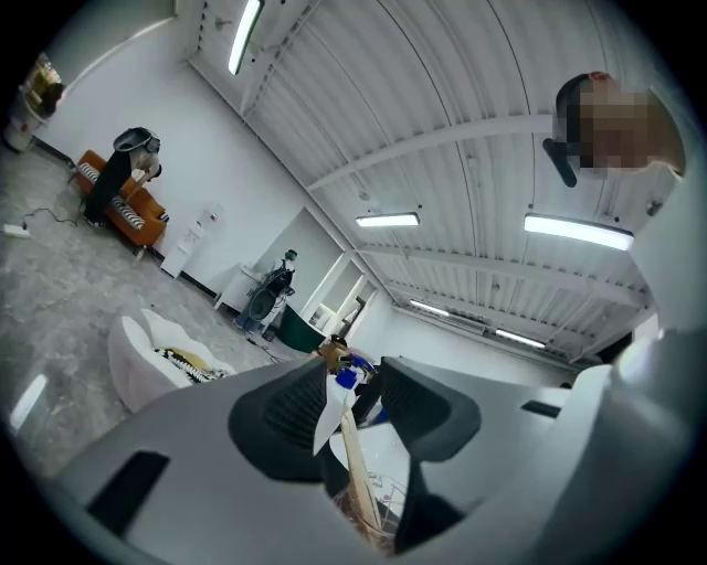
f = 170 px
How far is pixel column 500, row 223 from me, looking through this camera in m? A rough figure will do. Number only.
1.6

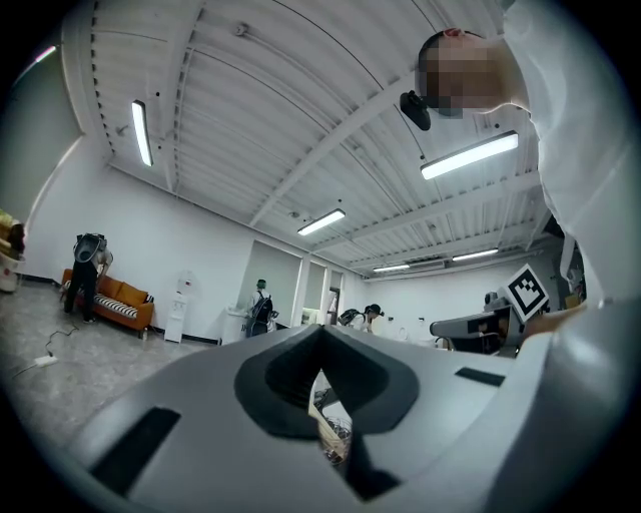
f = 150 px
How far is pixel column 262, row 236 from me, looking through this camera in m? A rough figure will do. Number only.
3.7

